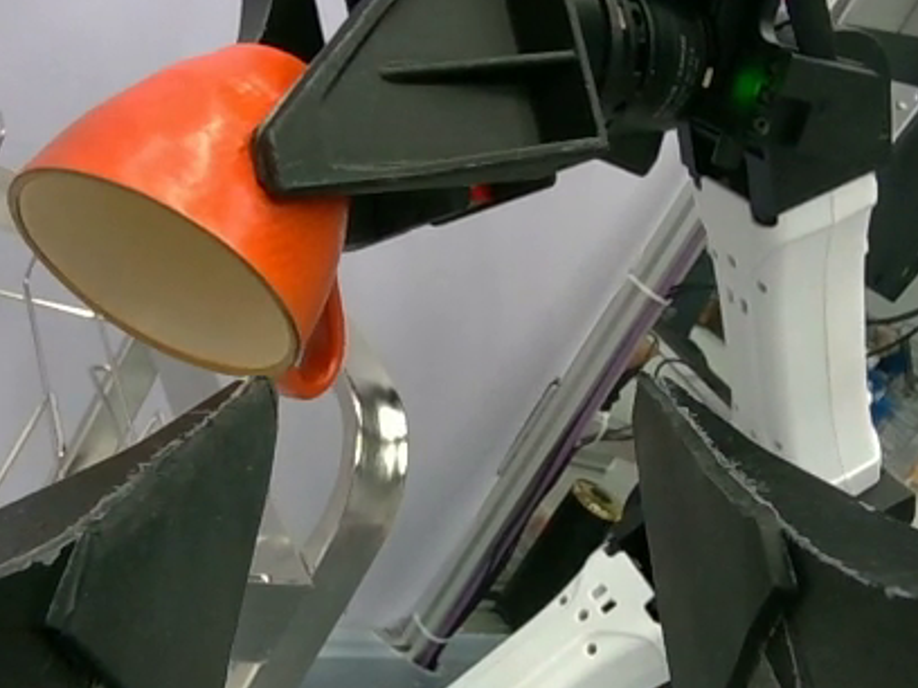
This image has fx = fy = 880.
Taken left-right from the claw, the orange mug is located 5.4 cm left.
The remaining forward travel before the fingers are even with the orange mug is 3.6 cm.
